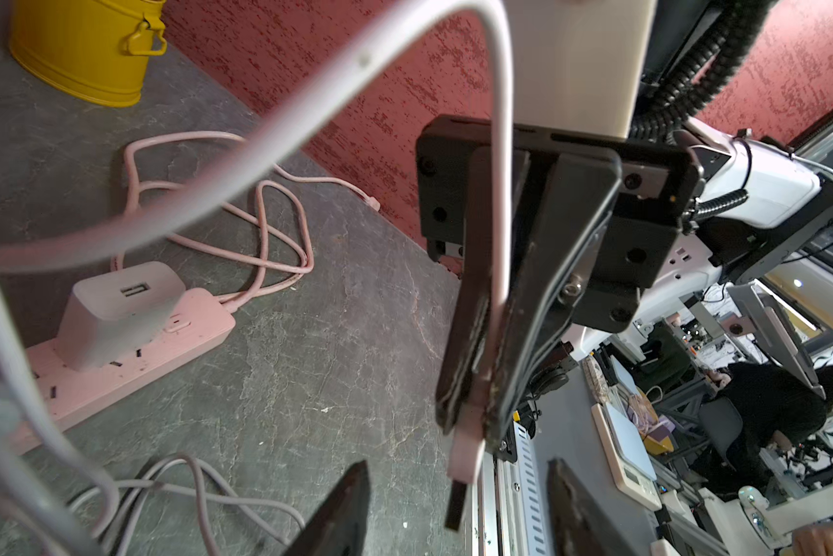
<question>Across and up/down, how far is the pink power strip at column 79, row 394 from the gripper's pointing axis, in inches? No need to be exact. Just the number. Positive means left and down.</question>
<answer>9, 2</answer>
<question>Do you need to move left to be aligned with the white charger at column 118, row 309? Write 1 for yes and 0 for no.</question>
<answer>1</answer>
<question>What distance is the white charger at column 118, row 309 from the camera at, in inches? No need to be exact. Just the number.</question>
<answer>7</answer>
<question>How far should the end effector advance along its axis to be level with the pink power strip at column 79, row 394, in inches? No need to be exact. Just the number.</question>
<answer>3</answer>
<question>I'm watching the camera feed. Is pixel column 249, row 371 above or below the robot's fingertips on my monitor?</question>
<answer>above</answer>
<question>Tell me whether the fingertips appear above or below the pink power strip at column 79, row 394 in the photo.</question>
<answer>below</answer>
